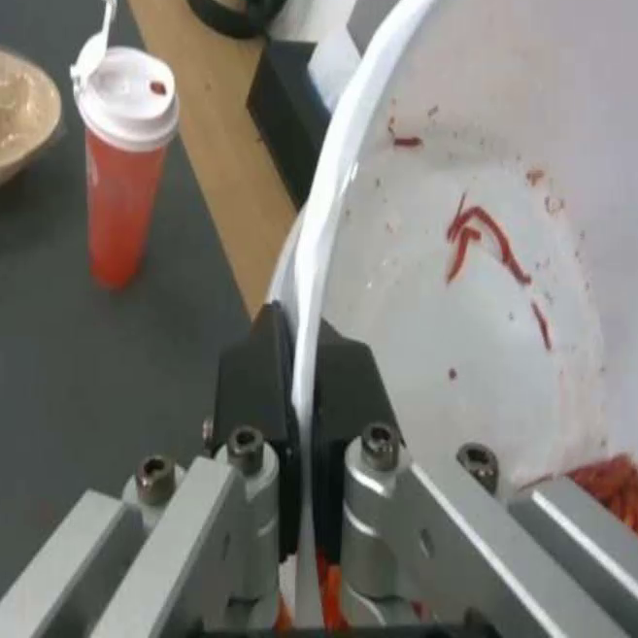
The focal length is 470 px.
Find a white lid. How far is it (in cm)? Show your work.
Location: (127, 102)
Endpoints: (101, 138), (165, 63)
Apparent span = sqrt((165 - 101)**2 + (138 - 63)**2) = 99 px
Physical span ~ 8.5 cm
Distance from the camera = focal length * physical span / apparent span = 470 * 8.5 / 99 = 40.4 cm
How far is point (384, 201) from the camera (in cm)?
17.4
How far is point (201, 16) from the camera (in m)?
0.865
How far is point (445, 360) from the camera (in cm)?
19.2
